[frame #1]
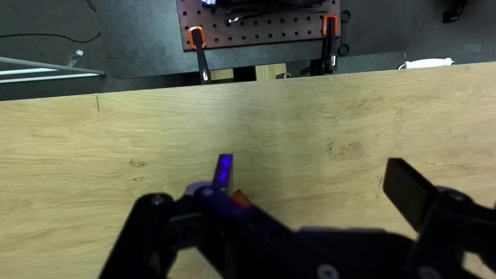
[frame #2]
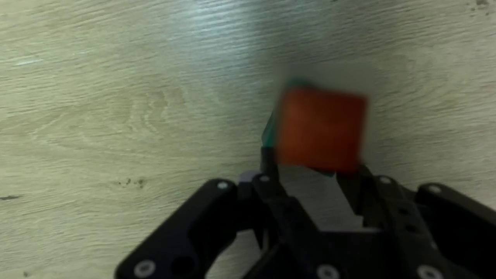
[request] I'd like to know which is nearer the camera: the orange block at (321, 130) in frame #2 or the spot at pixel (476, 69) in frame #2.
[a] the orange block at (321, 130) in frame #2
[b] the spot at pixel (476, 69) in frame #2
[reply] [a]
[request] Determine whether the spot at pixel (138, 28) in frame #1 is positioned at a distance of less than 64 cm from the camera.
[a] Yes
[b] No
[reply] [a]
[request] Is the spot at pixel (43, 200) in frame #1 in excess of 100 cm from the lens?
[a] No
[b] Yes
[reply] [a]
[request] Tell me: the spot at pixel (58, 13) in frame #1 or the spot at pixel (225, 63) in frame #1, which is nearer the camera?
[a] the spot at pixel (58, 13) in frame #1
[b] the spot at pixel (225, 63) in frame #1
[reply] [b]
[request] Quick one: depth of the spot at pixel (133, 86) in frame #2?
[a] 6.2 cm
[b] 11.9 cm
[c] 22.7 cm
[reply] [c]
